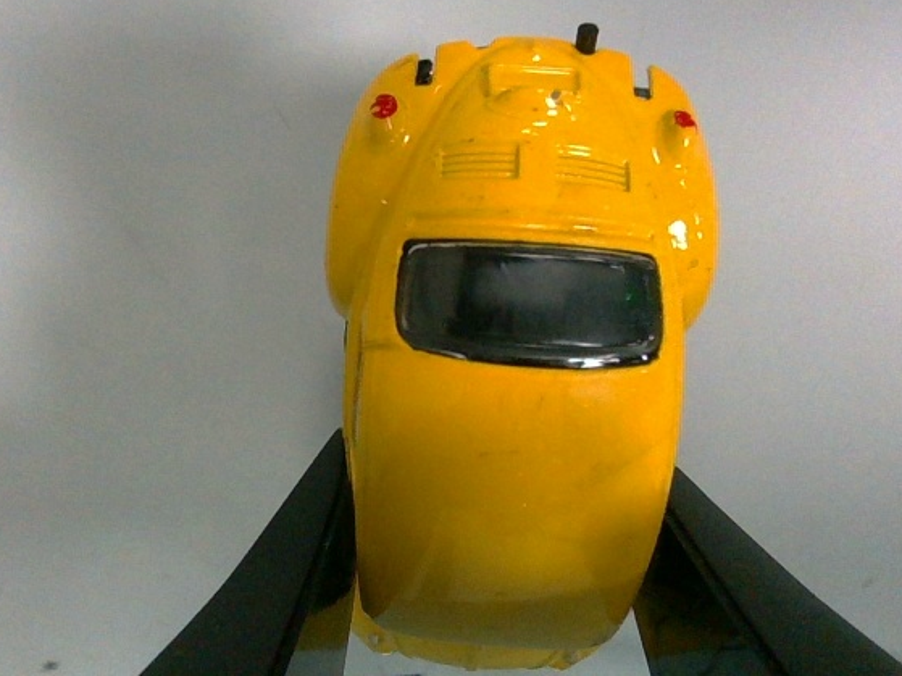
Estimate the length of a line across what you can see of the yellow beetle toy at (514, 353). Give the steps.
True size ≈ 3.8 cm
Edges: (346, 353), (684, 353)
Size in the image = 684 − 346 = 338 px
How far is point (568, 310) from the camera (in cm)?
6.7
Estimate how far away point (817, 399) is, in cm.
13.7
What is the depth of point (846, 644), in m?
0.06
